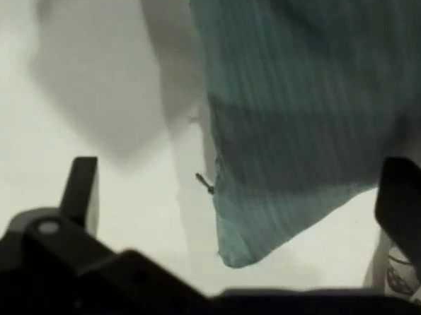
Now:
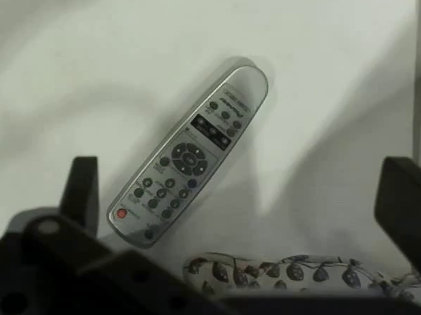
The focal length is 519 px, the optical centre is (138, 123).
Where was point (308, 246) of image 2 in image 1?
out of view
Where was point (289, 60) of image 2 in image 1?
out of view
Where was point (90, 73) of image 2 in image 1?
out of view
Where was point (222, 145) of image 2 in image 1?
out of view
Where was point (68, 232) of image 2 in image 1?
on the gripper
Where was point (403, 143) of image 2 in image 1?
out of view
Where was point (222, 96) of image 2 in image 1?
out of view
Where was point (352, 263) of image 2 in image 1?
out of view
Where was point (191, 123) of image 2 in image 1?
out of view
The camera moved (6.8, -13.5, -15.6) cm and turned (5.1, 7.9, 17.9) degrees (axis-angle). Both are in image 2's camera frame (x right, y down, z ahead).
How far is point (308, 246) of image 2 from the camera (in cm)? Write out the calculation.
Same point in image 1: out of view, so can't triangulate
Depth ≈ 43.9 cm
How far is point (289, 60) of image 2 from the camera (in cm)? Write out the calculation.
Same point in image 1: out of view, so can't triangulate
Depth ≈ 41.9 cm
